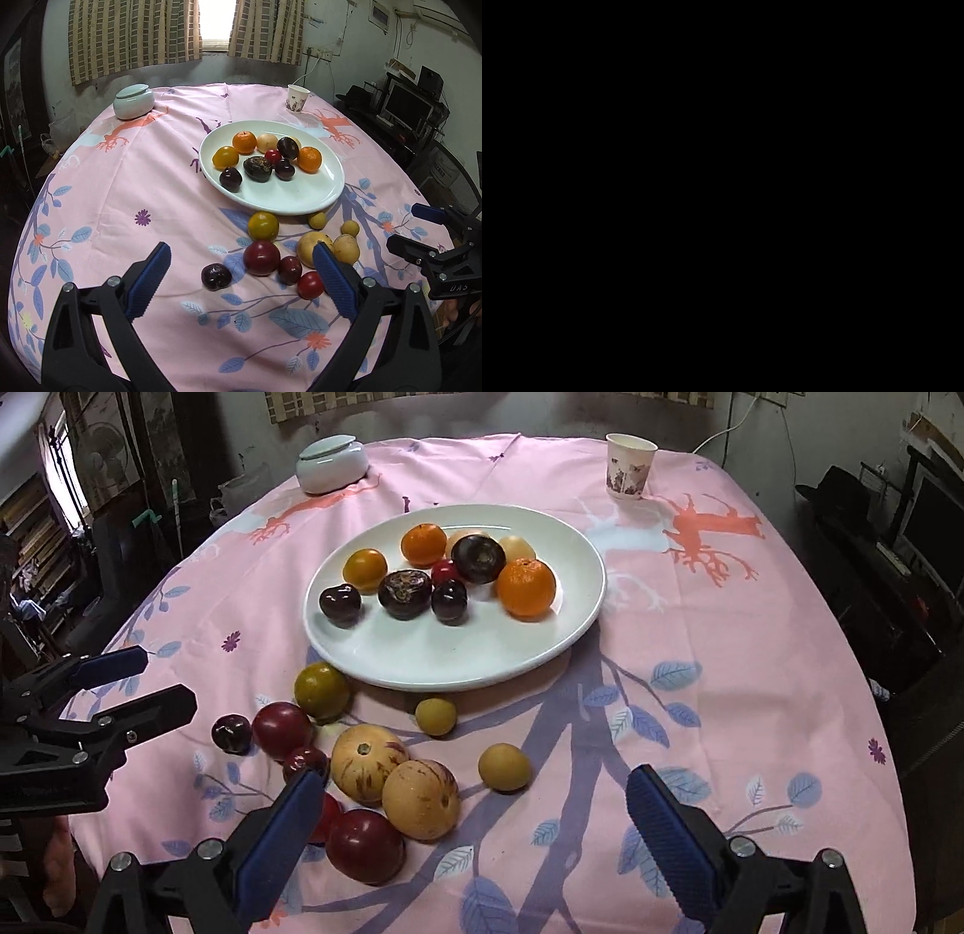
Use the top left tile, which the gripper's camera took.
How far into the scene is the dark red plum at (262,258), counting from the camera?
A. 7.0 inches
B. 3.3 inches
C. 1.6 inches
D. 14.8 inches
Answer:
A
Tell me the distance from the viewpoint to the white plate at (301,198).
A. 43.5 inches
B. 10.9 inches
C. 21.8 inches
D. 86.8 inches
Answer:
B
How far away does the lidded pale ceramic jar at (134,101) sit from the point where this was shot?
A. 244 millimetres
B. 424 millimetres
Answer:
B
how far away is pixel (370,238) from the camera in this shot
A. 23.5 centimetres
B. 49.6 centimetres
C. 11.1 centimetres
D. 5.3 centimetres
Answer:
A
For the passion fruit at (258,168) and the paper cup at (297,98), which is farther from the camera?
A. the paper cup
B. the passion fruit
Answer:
A
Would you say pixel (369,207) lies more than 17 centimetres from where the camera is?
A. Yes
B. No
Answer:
A
